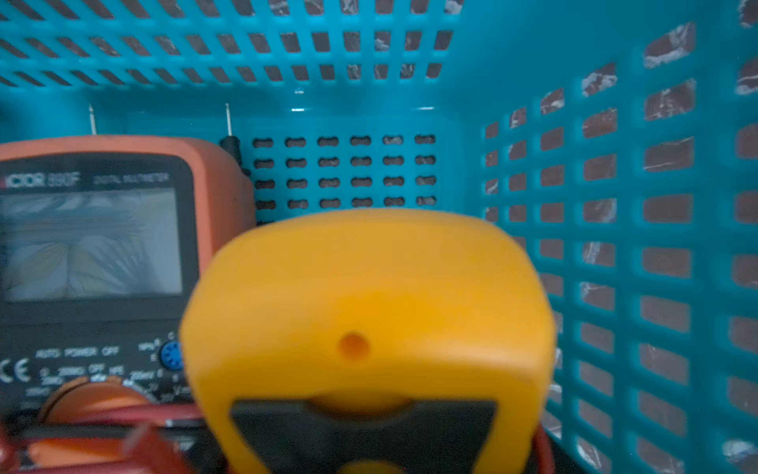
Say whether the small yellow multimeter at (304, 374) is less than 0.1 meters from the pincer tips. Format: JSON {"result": true}
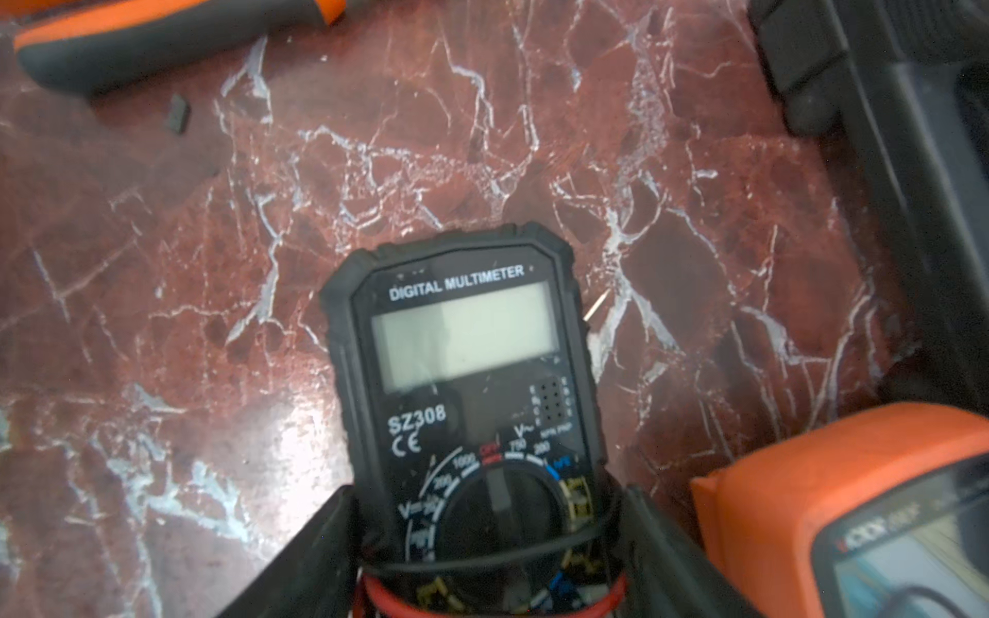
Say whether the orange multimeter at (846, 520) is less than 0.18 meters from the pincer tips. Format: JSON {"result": true}
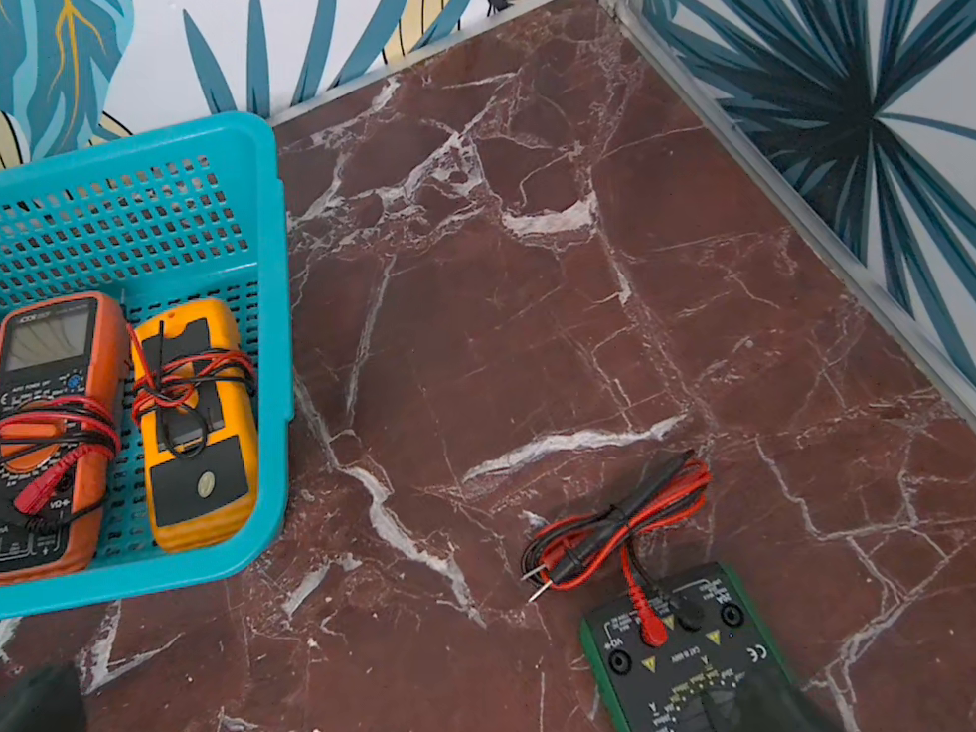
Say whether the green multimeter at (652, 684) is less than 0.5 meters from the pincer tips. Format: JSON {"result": true}
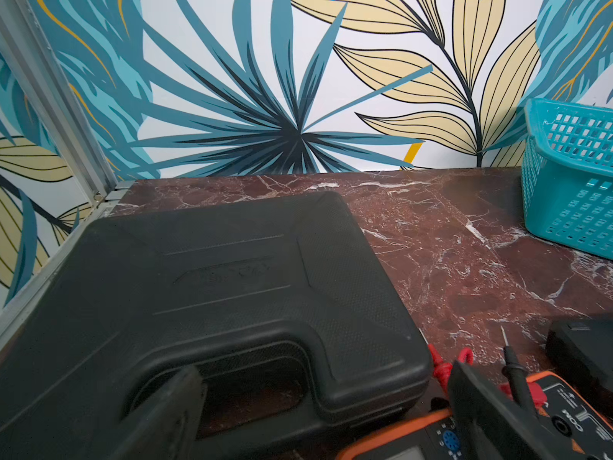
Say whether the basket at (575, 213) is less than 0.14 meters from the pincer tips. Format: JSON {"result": false}
